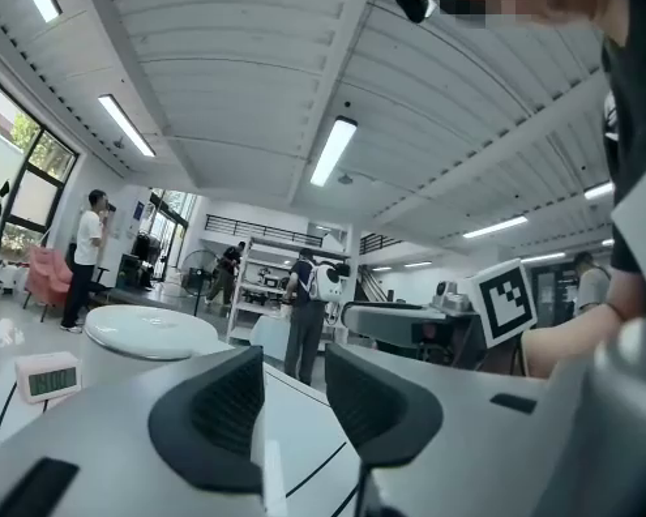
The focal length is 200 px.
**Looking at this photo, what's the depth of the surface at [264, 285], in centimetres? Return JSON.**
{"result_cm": 313.0}

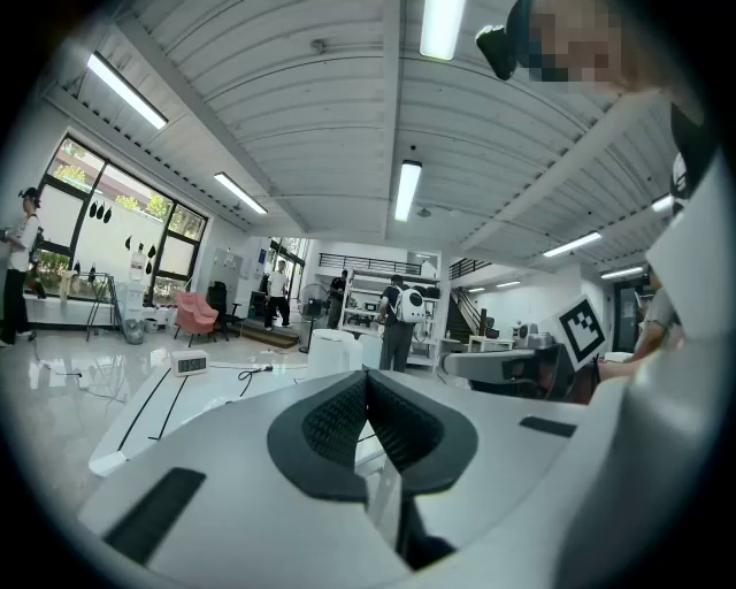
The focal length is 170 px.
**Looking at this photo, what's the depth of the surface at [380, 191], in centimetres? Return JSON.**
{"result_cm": 243.2}

